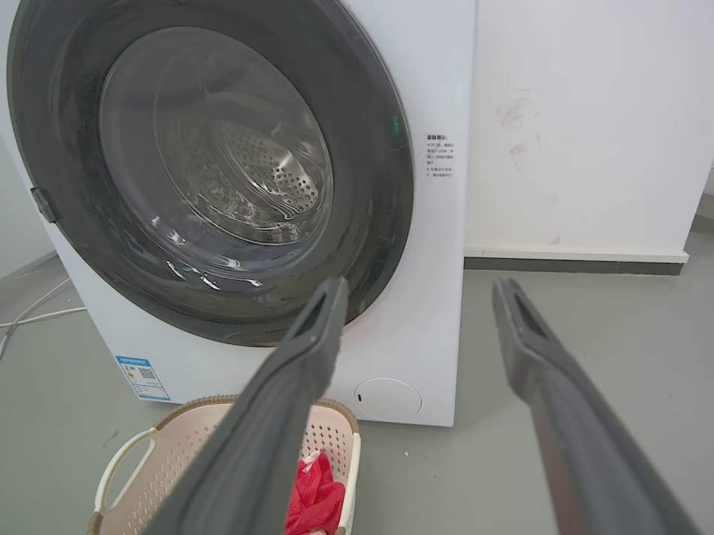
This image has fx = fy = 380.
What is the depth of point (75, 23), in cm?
36.5
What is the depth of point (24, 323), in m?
1.001
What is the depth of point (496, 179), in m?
1.016
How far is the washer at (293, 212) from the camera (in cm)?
48.5
